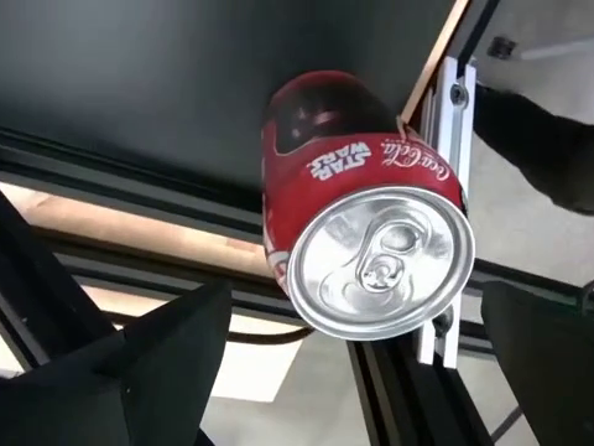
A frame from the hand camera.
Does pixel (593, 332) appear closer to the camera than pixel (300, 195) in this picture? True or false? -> True.
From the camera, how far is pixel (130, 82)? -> 18.9 cm.
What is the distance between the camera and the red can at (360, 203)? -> 10.1 cm.
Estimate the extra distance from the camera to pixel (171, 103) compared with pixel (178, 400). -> 11.7 cm.
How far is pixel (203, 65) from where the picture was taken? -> 18.7 cm.
